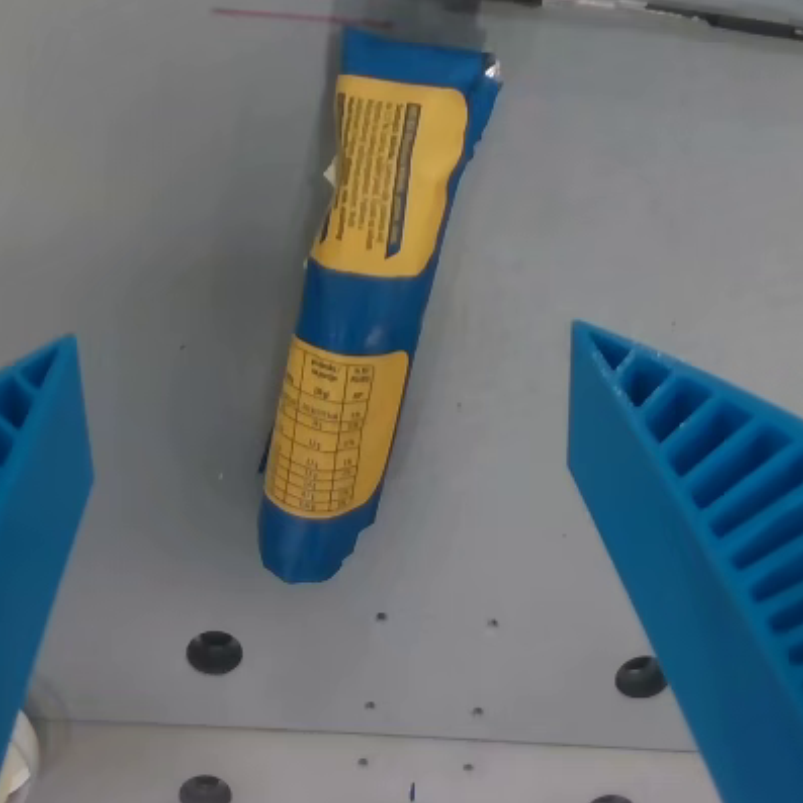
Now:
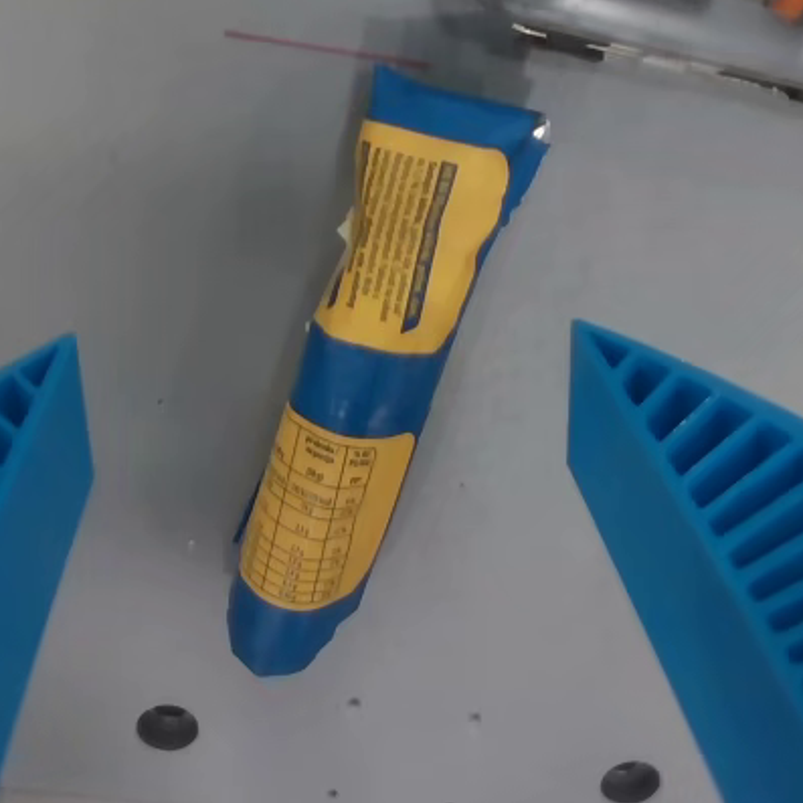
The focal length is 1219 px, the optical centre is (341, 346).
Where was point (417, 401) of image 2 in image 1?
[407, 321]
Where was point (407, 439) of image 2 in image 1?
[402, 357]
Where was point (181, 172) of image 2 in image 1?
[184, 138]
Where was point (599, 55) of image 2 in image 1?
[538, 0]
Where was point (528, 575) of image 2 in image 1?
[527, 484]
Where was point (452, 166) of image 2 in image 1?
[416, 106]
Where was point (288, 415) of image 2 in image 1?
[294, 344]
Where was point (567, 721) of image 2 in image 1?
[576, 620]
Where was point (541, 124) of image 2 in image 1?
[491, 64]
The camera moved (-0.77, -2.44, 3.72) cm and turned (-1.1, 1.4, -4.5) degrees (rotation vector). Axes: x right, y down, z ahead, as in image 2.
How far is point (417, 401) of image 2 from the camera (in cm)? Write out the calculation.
Same point in image 1: (407, 321)
Lens distortion: small
With the camera's turn undone = (407, 321) rotated by (1.1, -1.4, 4.5) degrees = (380, 302)
Parallax in y = 302 - 401 = -99 px
Pixels from centre = 302 - 346 = -44 px
Depth = (focal length * move down - pixels from centre * move ahead) / parallax = (1219 * (-2.44) - (-44) * 3.72) / (-99) = (-2974.36 - (-163.68)) / (-99) = -2810.68 / (-99) = 28.4 cm
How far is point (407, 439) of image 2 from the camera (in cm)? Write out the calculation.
Same point in image 1: (402, 357)
Lens distortion: small
With the camera's turn undone = (402, 357) rotated by (1.1, -1.4, 4.5) degrees = (372, 337)
Parallax in y = 337 - 439 = -102 px
Pixels from centre = 337 - 346 = -9 px
Depth = (focal length * move down - pixels from centre * move ahead) / parallax = (1219 * (-2.44) - (-9) * 3.72) / (-102) = (-2974.36 - (-33.48)) / (-102) = -2940.88 / (-102) = 28.8 cm
